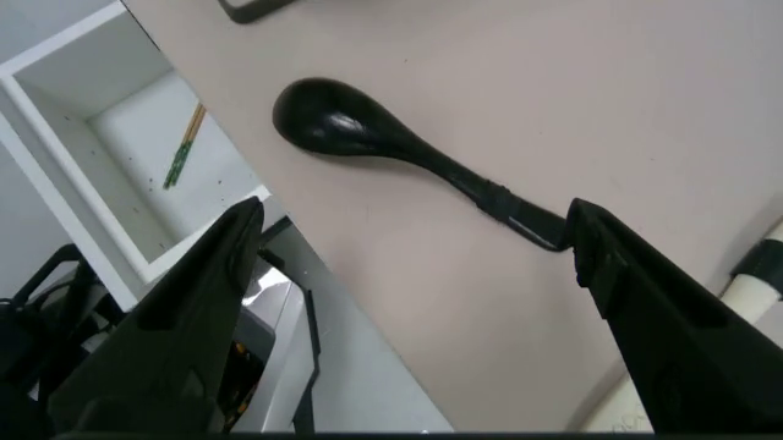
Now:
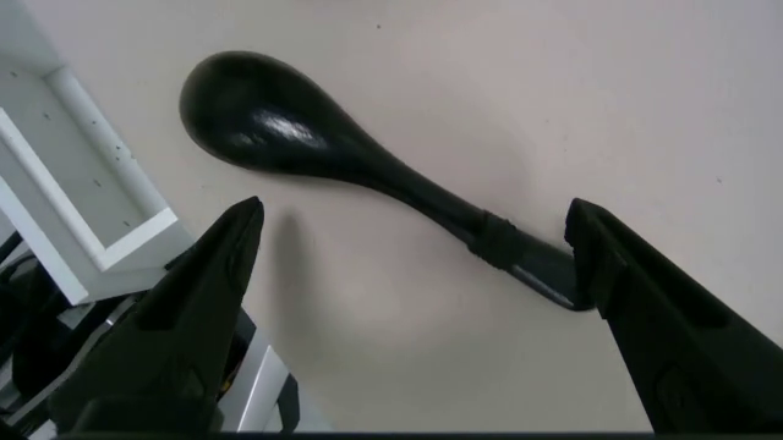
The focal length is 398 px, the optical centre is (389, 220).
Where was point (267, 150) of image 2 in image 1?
[332, 140]
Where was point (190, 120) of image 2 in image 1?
[280, 123]
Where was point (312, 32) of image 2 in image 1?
[355, 64]
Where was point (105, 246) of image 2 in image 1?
[149, 261]
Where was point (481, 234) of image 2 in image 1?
[484, 195]
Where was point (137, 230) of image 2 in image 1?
[174, 248]
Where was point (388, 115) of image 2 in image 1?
[411, 118]
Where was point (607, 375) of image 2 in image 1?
[583, 300]
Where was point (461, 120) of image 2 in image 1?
[463, 120]
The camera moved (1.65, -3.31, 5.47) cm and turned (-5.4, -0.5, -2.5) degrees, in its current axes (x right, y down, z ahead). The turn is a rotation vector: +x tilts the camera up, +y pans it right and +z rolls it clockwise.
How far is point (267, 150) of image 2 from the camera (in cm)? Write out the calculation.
In image 1: (332, 140)
Lens distortion: small
With the camera's turn undone = (332, 140) rotated by (5.4, 0.5, 2.5) degrees = (339, 98)
Shift in x = 339 - 267 = 72 px
Pixels from centre = 339 - 389 = -50 px
Depth = (focal length * move right - pixels from centre * move ahead) / shift = (398 * 1.65 - (-50) * 5.47) / 72 = (656.7 - (-273.5)) / 72 = 930.2 / 72 = 12.9 cm
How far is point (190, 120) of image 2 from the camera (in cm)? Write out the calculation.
In image 1: (280, 123)
Lens distortion: small
With the camera's turn undone = (280, 123) rotated by (5.4, 0.5, 2.5) degrees = (286, 78)
Shift in x = 286 - 190 = 96 px
Pixels from centre = 286 - 389 = -103 px
Depth = (focal length * move right - pixels from centre * move ahead) / shift = (398 * 1.65 - (-103) * 5.47) / 96 = (656.7 - (-563.41)) / 96 = 1220.11 / 96 = 12.7 cm
